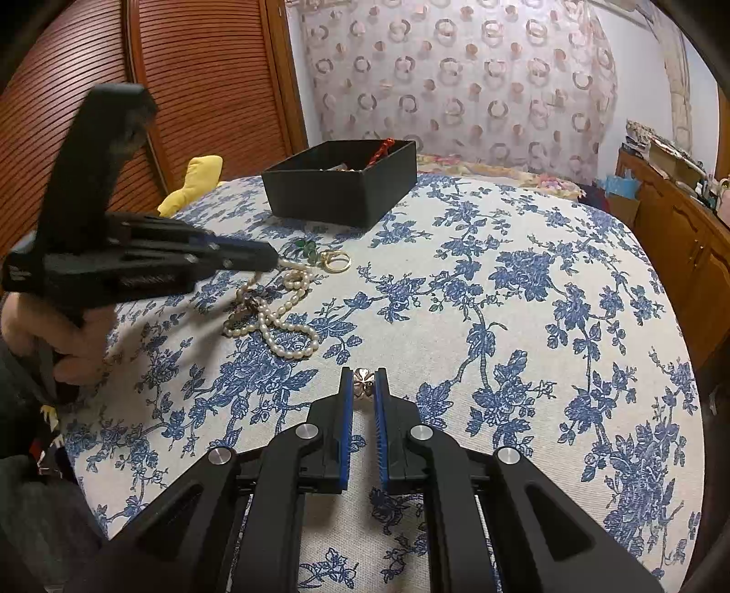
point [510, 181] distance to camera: 1.01 m
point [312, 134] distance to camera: 2.01 m
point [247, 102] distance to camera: 0.91 m
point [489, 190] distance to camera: 0.29 m
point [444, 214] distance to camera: 0.26 m
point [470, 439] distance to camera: 0.11 m
